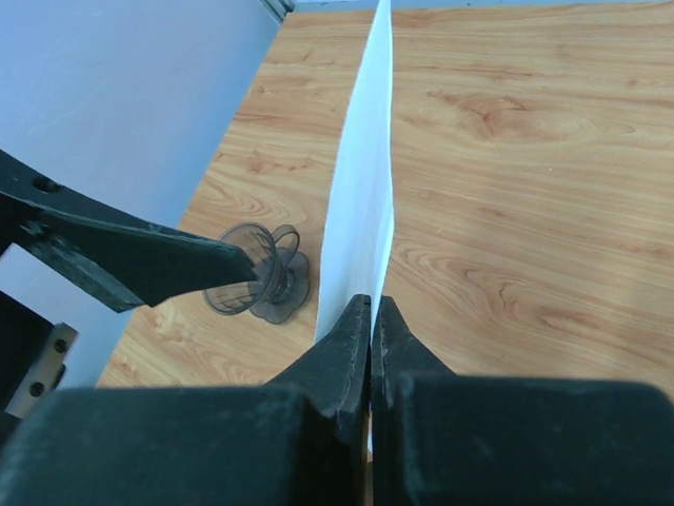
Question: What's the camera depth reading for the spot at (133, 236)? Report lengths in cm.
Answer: Around 17.7 cm.

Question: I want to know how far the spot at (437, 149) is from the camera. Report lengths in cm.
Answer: Around 51.3 cm.

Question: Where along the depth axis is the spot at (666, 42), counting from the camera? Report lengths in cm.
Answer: Around 41.1 cm.

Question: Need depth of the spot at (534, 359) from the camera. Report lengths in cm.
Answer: Around 38.4 cm.

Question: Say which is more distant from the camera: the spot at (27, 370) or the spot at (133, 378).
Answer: The spot at (133, 378).

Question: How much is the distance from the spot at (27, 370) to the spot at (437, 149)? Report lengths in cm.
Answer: Around 43.7 cm.

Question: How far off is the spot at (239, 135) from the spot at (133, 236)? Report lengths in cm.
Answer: Around 57.6 cm.

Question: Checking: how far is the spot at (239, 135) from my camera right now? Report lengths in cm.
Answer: Around 72.0 cm.

